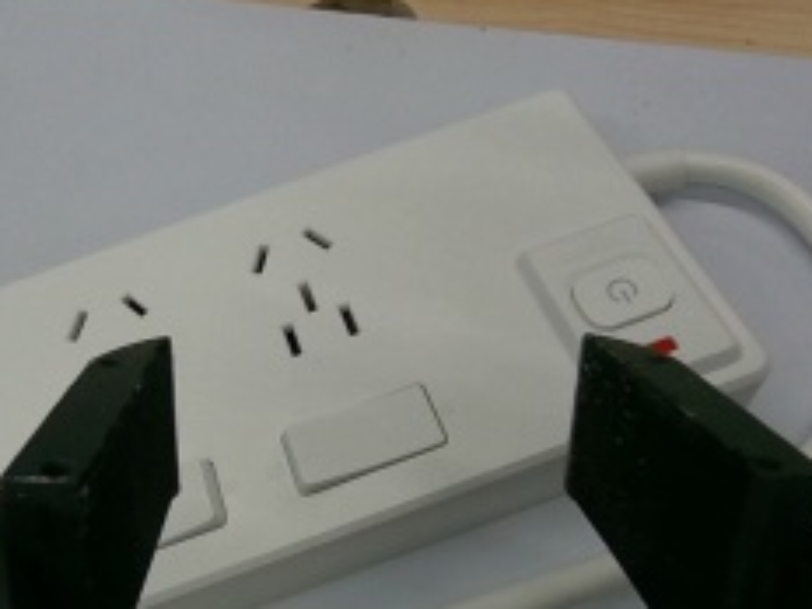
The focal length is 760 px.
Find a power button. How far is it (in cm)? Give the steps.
Location: (624, 292)
Edges: (581, 307), (663, 277)
Size in the image = sqrt((663 - 581)^2 + (307 - 277)^2) = 87 px
Real size ≈ 1.7 cm
Distance from the camera = focal length * real size / size in the image = 760 * 1.7 / 87 = 14.9 cm
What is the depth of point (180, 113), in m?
0.240
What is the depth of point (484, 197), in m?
0.170
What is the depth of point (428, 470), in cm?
14.1
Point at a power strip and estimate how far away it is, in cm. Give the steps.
Location: (376, 302)
Edges: (135, 243), (264, 599)
Size in the image = sqrt((264 - 135)^2 + (599 - 243)^2) = 379 px
Real size ≈ 8.6 cm
Distance from the camera = focal length * real size / size in the image = 760 * 8.6 / 379 = 17.2 cm
